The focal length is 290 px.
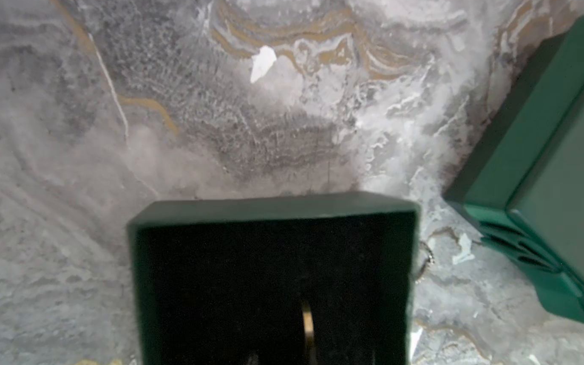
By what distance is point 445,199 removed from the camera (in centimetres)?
12.5

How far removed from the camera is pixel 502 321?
0.144m

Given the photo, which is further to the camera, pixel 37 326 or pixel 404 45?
pixel 404 45

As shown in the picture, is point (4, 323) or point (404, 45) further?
point (404, 45)

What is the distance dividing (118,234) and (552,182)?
0.144 meters

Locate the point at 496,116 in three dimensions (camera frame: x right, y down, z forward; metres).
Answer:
(0.088, -0.026, 0.127)

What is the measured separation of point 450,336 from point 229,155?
130mm

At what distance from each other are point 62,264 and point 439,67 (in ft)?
0.507

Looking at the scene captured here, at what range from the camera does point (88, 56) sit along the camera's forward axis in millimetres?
88

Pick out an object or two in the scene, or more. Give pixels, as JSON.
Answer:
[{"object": "pale ring", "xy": [309, 323]}, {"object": "open green lift-off lid box", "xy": [270, 208]}]

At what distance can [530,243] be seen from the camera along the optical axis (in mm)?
101

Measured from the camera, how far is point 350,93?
0.112 metres

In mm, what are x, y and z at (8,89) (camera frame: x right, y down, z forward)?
(-83, -25, 83)

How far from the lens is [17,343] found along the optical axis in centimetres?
8.8

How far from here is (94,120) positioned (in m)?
0.089

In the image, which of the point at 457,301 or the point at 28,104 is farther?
the point at 457,301

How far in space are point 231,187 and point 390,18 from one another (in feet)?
0.279

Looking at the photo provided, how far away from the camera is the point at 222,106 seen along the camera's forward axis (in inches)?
3.91
